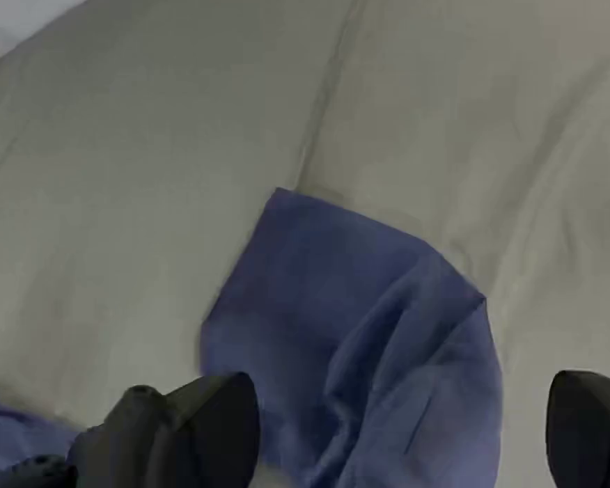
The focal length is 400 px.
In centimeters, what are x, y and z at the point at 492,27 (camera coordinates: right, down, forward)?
(15.9, -19.3, 28.5)

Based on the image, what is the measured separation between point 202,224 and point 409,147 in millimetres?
152

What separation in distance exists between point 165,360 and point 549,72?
343 mm

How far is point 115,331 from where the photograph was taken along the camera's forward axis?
0.260 meters

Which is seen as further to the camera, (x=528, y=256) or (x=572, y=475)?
(x=528, y=256)

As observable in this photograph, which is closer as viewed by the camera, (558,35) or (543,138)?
(543,138)

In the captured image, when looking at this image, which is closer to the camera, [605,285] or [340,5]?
[605,285]

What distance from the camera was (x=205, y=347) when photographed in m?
0.223

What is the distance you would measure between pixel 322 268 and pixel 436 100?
0.498 feet

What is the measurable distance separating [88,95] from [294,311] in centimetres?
42.6

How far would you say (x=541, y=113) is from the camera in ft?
0.753

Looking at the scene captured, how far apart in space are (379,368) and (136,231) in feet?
0.711

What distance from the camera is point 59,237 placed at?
330mm

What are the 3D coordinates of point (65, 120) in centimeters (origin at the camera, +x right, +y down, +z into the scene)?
(-31.3, -14.4, 43.8)

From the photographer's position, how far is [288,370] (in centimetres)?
19.1

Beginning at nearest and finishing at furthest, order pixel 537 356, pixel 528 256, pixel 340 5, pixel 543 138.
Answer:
1. pixel 537 356
2. pixel 528 256
3. pixel 543 138
4. pixel 340 5

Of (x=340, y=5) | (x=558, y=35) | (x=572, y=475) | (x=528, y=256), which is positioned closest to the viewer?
(x=572, y=475)

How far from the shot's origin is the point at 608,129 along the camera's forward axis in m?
0.205

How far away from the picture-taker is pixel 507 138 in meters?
0.228

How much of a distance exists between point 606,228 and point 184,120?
341mm

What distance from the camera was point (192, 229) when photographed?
0.277 m

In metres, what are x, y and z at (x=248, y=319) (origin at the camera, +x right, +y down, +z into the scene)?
(-0.032, 0.041, 0.216)

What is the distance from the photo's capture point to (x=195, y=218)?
0.281 m
